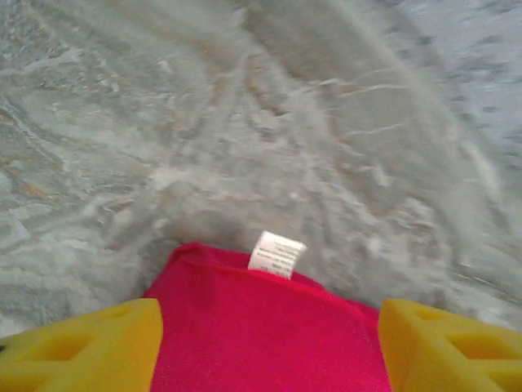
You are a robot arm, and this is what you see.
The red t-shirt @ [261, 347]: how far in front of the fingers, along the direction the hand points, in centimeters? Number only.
6
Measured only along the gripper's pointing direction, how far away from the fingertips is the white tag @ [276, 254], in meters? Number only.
0.10
